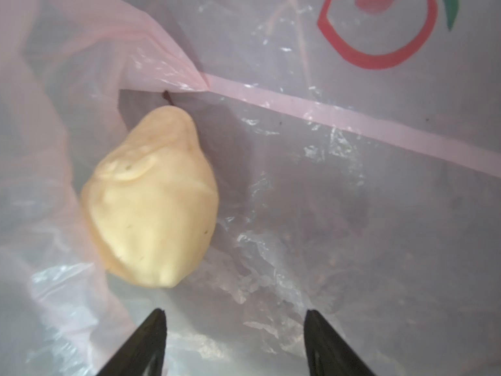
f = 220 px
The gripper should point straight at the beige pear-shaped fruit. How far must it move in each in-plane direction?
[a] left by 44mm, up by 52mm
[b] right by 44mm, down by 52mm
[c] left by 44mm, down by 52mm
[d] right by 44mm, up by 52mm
[a] left by 44mm, up by 52mm

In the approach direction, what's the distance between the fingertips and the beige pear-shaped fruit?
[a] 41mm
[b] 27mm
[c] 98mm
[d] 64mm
[b] 27mm

